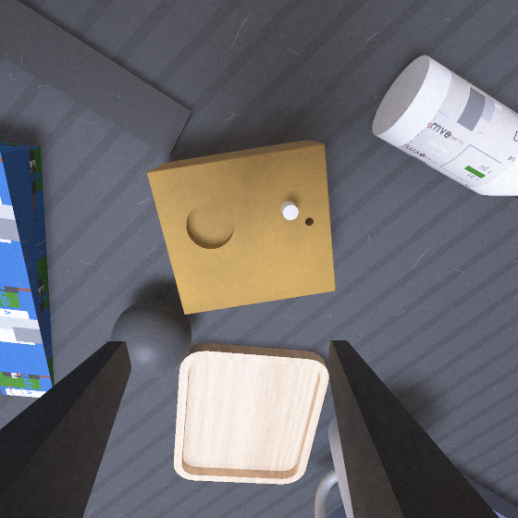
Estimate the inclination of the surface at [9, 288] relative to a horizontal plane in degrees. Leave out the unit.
11
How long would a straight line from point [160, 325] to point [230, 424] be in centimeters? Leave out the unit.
14.8
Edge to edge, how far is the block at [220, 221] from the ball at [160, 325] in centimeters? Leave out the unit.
1.5
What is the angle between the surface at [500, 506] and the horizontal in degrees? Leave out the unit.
90
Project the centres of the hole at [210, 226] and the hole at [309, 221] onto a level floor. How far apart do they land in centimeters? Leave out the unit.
5.8
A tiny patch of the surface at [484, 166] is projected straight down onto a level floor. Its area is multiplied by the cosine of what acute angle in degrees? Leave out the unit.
33
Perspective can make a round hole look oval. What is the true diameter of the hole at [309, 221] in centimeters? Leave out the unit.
0.5
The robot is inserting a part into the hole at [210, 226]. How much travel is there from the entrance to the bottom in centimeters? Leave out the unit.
0.8
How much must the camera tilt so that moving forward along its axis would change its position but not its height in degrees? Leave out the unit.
68
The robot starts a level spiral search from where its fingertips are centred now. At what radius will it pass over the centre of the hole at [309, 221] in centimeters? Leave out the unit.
4.6
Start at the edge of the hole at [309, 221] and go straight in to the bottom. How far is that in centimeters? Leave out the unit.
0.9
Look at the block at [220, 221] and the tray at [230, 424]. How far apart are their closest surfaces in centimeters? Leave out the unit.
5.8
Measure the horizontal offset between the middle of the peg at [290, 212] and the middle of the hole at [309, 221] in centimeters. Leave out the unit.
1.5
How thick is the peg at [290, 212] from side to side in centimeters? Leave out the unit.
0.9
